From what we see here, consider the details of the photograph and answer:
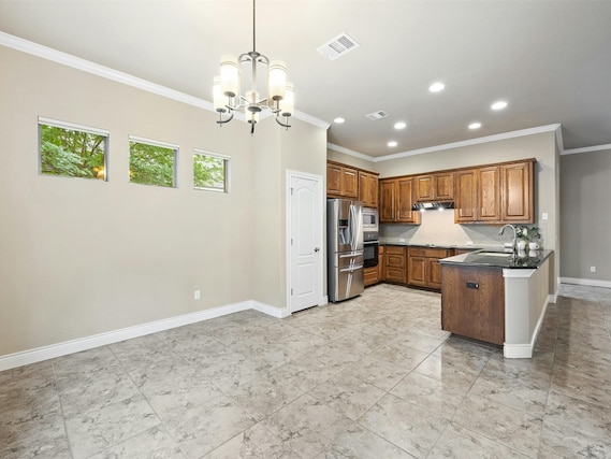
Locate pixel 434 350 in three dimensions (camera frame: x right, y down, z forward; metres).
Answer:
(1.41, 1.32, 3.12)

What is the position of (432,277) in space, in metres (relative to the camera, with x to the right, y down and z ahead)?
(2.60, 0.99, 5.85)

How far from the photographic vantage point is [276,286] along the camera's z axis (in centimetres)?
438

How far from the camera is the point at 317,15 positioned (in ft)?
7.87

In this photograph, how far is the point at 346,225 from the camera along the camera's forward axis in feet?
17.2

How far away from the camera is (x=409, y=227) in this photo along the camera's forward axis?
22.8 ft

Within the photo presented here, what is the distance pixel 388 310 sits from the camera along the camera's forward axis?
4.63m

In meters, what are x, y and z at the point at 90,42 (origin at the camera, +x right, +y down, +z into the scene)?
(-2.09, -1.82, 2.83)

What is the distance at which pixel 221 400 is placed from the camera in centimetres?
226

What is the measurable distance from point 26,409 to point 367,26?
4113 mm

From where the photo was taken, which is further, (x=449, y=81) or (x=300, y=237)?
(x=300, y=237)

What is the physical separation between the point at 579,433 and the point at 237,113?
5.02 metres

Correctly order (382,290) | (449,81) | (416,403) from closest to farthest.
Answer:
(416,403), (449,81), (382,290)

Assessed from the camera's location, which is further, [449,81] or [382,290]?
[382,290]

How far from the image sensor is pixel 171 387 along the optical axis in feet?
8.03

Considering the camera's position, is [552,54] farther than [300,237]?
No

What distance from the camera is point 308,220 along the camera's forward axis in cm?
475

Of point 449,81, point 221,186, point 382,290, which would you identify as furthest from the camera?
point 382,290

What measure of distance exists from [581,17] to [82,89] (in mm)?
4826

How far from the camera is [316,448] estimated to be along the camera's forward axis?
5.75ft

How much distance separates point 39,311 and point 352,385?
125 inches

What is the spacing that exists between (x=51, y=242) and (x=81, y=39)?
202cm

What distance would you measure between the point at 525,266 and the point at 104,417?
3.91 meters
